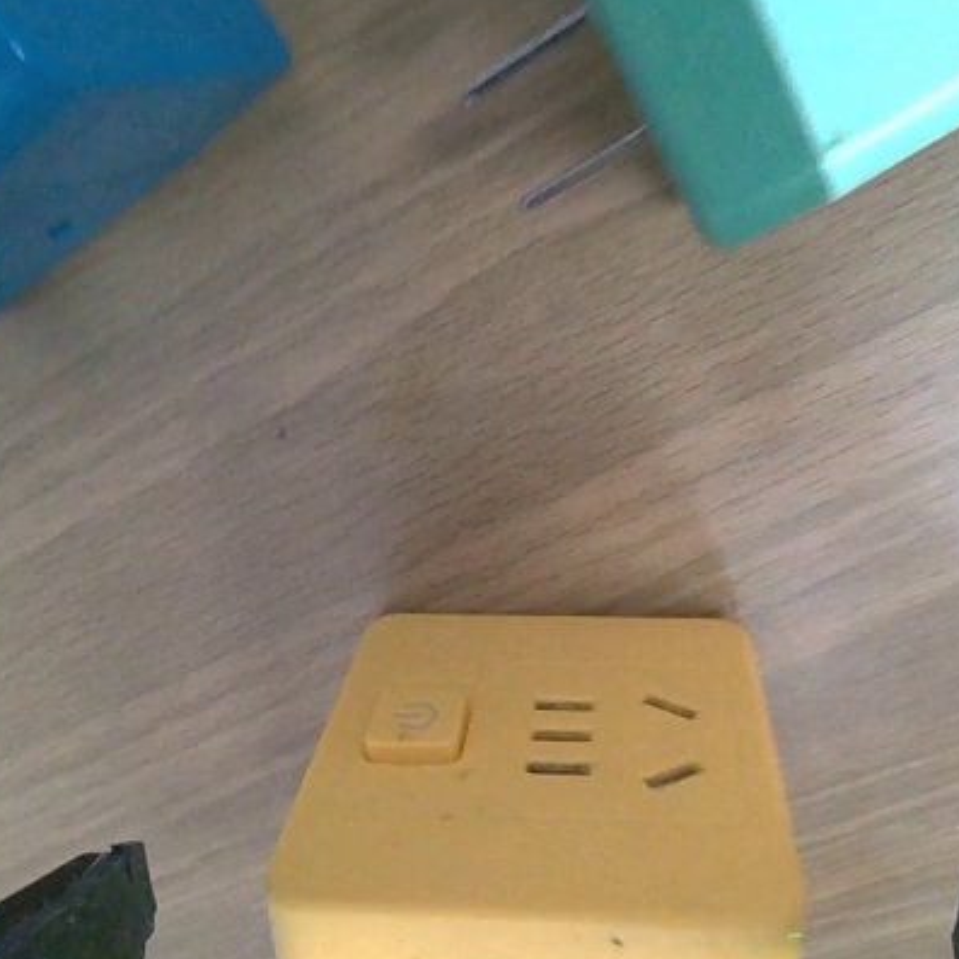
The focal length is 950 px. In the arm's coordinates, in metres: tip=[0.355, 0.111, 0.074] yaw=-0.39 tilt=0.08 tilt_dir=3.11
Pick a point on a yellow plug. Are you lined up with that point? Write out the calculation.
Yellow plug: pixel (537, 880)
Going straight down, the gripper lands at: (554, 849)
Error right in the picture ≈ -0.002 m
Error up in the picture ≈ -0.001 m
Picture right, in the arm's axes = (cos(yaw), sin(yaw)) = (cos(-0.39), sin(-0.39)) = (0.925, -0.380)
Picture up, in the arm's axes = (-sin(yaw), cos(yaw)) = (0.380, 0.925)
Move = error right × picture right + error up × picture up = -0.002 × (0.925, -0.380) + (-0.001) × (0.380, 0.925) = (-0.002, 0.000) m
New position = tip + move = (0.355, 0.111) + (-0.002, 0.000) = (0.353, 0.111) m
Distance to move = √((-0.002)² + 0.000²) = 0.002 m
Lined up (within 0.02 m)? 0.002 < 0.02, so yes
